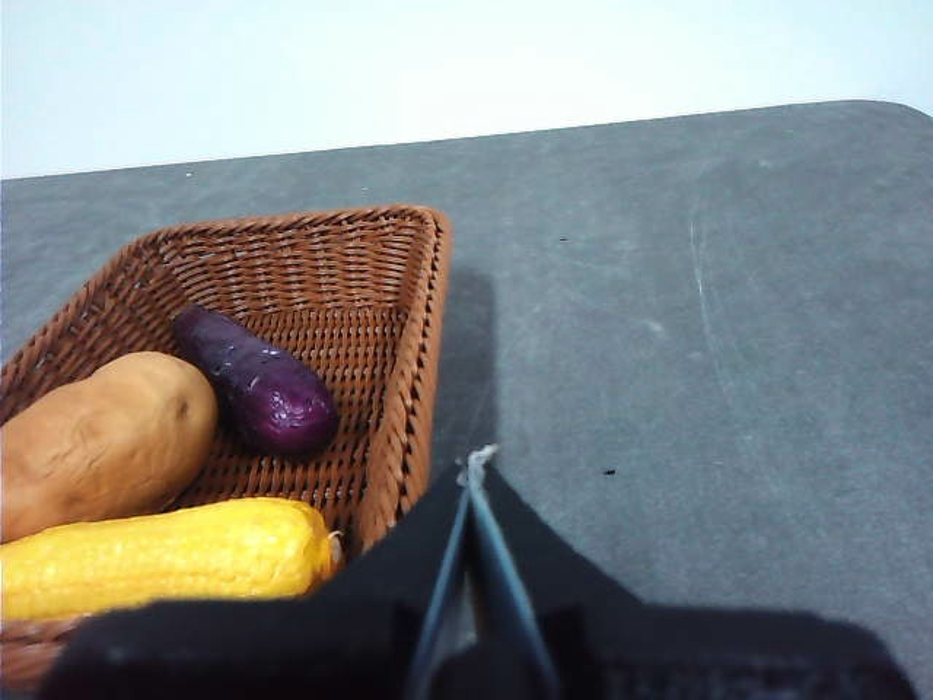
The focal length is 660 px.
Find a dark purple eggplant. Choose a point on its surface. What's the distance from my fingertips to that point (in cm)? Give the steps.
Where the fingertips would meet: at (477, 474), depth ~ 13.4 cm
Dark purple eggplant: at (280, 407), depth ~ 27.1 cm
Ahead = object depth - fingertip depth = 27.1 - 13.4 = 13.7 cm
Right of the fingertips ~ -8.1 cm
Down from the fingertips ~ -0.1 cm
Total distance = sqrt(ahead**2 + right**2 + down**2) = sqrt(13.7**2 + (-8.1)**2 + (-0.1)**2) = 15.9 cm
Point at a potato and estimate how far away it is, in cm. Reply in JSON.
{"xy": [111, 444], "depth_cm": 23.8}
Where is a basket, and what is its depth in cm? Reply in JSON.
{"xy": [344, 285], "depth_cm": 40.3}
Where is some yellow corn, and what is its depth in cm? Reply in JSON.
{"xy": [244, 547], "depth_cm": 20.5}
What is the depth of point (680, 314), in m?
0.387
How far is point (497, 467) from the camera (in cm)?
29.9
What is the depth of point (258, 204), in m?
0.602
